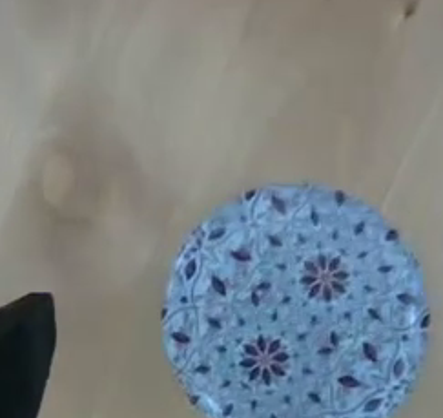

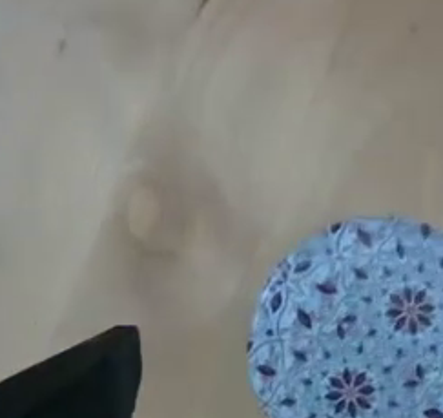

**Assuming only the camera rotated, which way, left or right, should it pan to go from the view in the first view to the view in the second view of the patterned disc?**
Left

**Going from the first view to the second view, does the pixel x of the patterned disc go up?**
Yes

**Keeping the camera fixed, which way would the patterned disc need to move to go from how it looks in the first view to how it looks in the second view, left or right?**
Right

